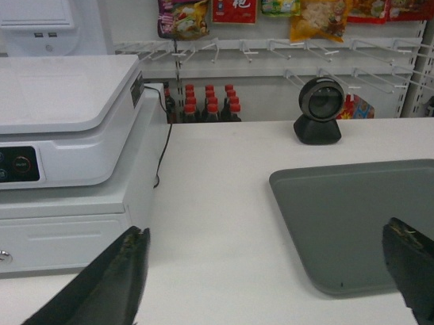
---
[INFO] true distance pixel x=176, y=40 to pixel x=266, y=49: 12.2 inches
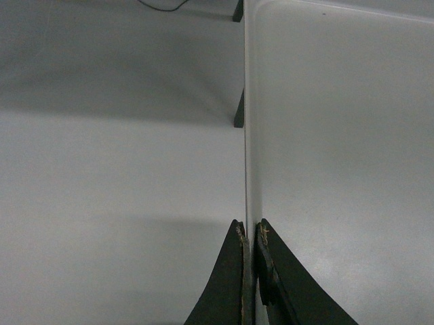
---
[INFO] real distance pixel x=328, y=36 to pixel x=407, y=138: 3.0 inches
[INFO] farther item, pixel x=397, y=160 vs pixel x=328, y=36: pixel x=328, y=36
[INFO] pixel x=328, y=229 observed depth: 4.4 inches
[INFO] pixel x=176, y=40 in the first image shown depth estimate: 42.1 inches
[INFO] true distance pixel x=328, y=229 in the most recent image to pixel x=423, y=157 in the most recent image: 2.7 inches
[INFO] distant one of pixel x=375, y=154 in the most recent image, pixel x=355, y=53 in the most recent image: pixel x=355, y=53 in the most recent image
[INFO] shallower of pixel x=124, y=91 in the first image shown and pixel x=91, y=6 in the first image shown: pixel x=124, y=91 in the first image shown
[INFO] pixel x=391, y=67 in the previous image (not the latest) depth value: 45.3 inches
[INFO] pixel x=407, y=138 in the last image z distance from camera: 5.4 inches
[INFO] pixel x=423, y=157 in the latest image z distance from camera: 5.3 inches
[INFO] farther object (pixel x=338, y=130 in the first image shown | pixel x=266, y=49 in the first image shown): pixel x=266, y=49 in the first image shown
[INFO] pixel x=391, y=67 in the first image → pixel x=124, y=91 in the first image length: 42.7 inches
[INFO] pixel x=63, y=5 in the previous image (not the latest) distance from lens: 21.5 inches
